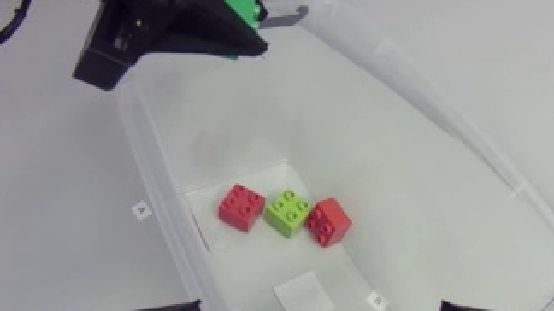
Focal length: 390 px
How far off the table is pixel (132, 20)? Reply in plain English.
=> Its height is 22.6 centimeters.
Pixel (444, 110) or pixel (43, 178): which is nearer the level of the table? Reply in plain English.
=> Pixel (43, 178) is lower.
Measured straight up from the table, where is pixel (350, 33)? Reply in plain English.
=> Its height is 16.7 centimeters.
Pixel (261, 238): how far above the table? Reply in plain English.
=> It's 0.0 centimeters up.
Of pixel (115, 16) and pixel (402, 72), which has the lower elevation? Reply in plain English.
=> Pixel (402, 72) is lower.
